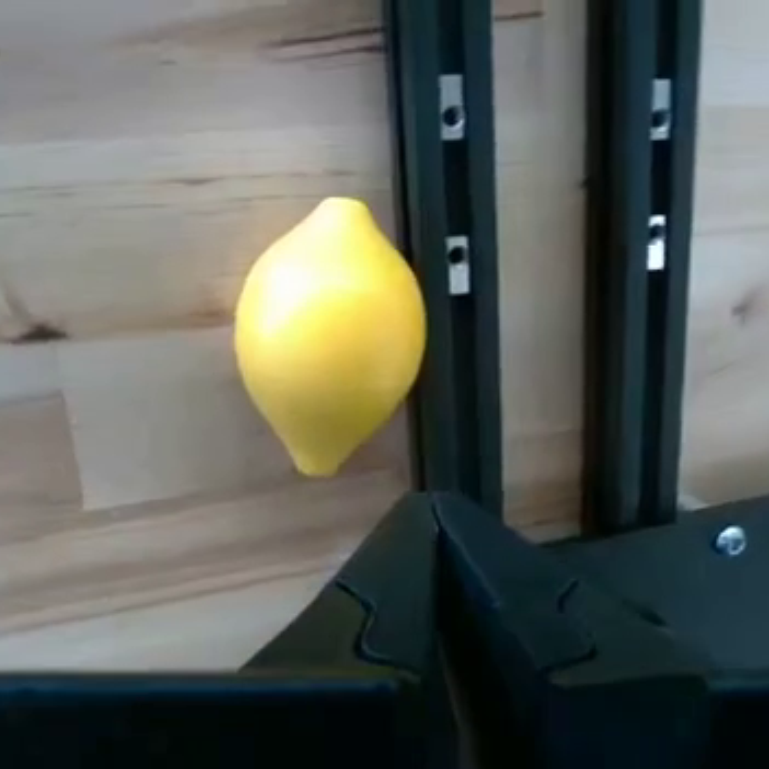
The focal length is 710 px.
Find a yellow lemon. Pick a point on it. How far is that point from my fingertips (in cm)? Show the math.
Where the fingertips would meet: at (441, 516), depth: about 10.9 cm
Yellow lemon: at (329, 331), depth: about 15.2 cm
Ahead = object depth - fingertip depth = 15.2 - 10.9 = 4.3 cm
Right of the fingertips: about -2.0 cm
Down from the fingertips: about -3.2 cm
Straight-line distance = sqrt(ahead^2 + right^2 + down^2) = sqrt(4.3^2 + (-2.0)^2 + (-3.2)^2) = 5.7 cm
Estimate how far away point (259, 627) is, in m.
0.21
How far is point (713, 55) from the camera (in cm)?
19.0
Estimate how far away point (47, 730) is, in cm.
3.5
